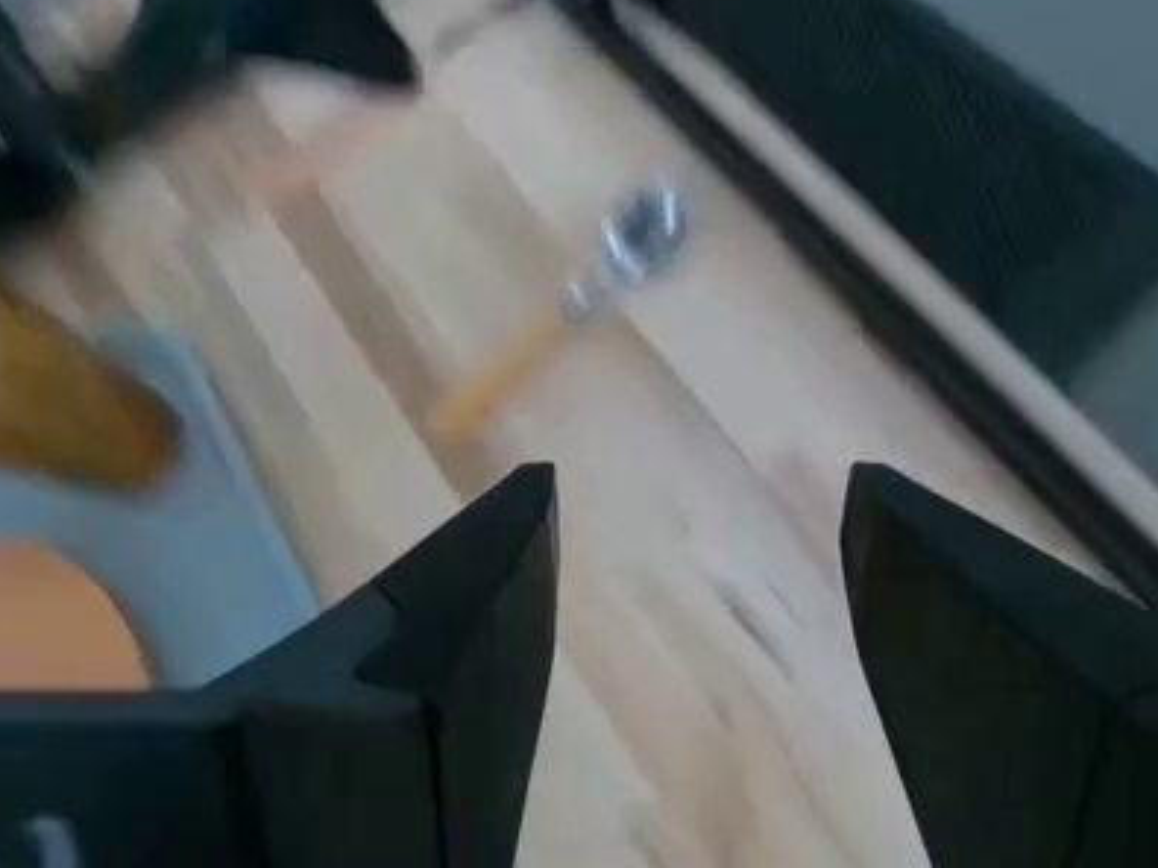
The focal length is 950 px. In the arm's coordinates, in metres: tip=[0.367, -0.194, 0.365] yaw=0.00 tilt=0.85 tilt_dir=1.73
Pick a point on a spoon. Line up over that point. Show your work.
Spoon: at (643, 227)
Spot straight below the gripper: (784, 757)
Gap right in the image ~ -0.056 m
Gap up in the image ~ 0.272 m
Image right, in the arm's axes = (cos(yaw), sin(yaw)) = (cos(0.00), sin(0.00)) = (1.000, 0.000)
Image up, in the arm's axes = (-sin(yaw), cos(yaw)) = (0.000, 1.000)
Move = gap right * image right + gap up * image up = -0.056 * (1.000, 0.000) + 0.272 * (0.000, 1.000) = (-0.056, 0.272) m
New position = tip + move = (0.367, -0.194) + (-0.056, 0.272) = (0.311, 0.078) m
Length of the move = sqrt((-0.056)**2 + 0.272**2) = 0.278 m
Already lined up (within 0.02 m)? 0.278 >= 0.02, so no
